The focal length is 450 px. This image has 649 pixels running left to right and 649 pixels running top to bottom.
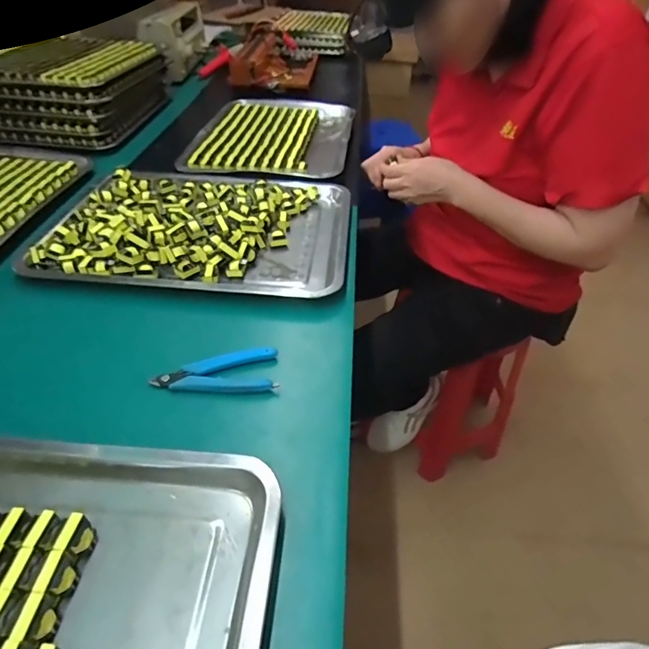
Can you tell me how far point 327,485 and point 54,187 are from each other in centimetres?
64.0

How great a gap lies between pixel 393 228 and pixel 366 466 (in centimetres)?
60.7

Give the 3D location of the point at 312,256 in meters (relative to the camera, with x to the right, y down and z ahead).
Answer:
(-0.016, -0.091, 0.597)

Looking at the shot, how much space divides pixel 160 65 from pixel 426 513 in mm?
1361

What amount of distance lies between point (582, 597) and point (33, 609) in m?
1.26

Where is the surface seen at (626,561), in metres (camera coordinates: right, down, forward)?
(0.752, 0.589, 1.113)

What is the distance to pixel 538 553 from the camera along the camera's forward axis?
1249mm

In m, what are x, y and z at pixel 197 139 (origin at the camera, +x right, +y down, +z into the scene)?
(-0.245, -0.358, 0.864)

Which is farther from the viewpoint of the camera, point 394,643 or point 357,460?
point 357,460

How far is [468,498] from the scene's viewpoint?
1344 millimetres

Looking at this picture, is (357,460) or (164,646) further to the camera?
(357,460)

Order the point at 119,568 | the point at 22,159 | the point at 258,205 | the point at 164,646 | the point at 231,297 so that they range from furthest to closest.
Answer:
the point at 22,159 → the point at 258,205 → the point at 231,297 → the point at 119,568 → the point at 164,646

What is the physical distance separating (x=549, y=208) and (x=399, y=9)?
0.37 m

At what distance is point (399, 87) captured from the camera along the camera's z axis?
83.53 inches

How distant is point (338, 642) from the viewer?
0.891 feet

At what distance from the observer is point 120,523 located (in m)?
0.32

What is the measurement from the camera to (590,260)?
688 millimetres

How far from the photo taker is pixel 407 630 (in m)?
1.02

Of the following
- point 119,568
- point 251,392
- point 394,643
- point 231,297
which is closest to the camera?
point 119,568

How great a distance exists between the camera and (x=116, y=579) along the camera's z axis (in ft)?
0.98

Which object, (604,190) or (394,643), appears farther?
(394,643)

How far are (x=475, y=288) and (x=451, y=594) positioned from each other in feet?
2.66

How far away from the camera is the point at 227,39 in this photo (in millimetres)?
1695
